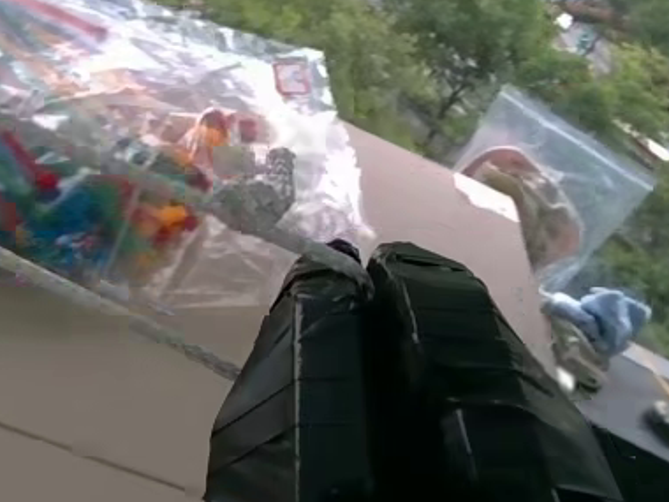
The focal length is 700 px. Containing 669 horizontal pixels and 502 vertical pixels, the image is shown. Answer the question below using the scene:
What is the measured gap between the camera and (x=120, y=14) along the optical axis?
15.78 inches

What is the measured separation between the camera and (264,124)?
38.3 centimetres

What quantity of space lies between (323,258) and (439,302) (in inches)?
0.70

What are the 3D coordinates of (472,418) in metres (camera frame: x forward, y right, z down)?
(0.062, 0.012, 0.014)

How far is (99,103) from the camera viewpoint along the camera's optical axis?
0.329 meters

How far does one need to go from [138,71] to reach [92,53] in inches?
1.00

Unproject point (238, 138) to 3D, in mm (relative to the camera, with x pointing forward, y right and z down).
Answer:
(363, -51, -59)

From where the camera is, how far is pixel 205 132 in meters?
0.351

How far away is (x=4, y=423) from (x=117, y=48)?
20.8 cm

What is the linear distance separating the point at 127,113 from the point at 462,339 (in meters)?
0.297

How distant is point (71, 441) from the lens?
26.4 cm

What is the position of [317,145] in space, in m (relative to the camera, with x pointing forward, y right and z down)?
(0.397, -0.010, -0.061)

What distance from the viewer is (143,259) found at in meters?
0.312

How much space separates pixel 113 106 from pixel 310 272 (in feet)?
0.908

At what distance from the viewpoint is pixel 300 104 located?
0.416 metres

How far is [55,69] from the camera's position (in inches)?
13.05

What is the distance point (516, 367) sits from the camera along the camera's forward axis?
0.069 meters
